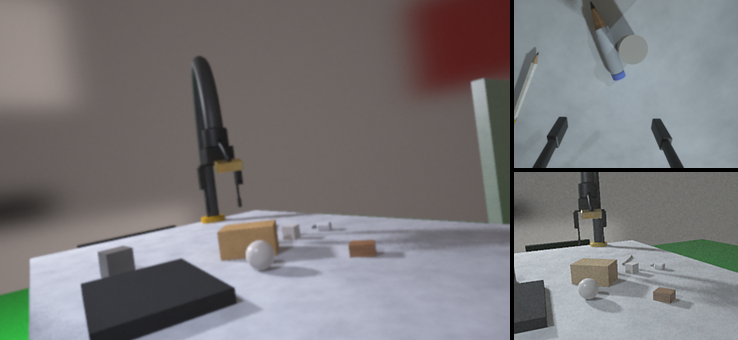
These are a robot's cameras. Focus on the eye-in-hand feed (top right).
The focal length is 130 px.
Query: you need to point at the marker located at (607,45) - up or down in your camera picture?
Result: Up in the wrist-cam view.
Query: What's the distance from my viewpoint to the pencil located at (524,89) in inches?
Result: That's 7.2 inches.
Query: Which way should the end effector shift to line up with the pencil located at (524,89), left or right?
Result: Left, I think.
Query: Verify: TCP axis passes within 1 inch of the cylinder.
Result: No
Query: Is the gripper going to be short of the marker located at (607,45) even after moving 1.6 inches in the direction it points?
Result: Yes
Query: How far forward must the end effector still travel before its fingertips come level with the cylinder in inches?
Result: Looks like 1.5 inches.
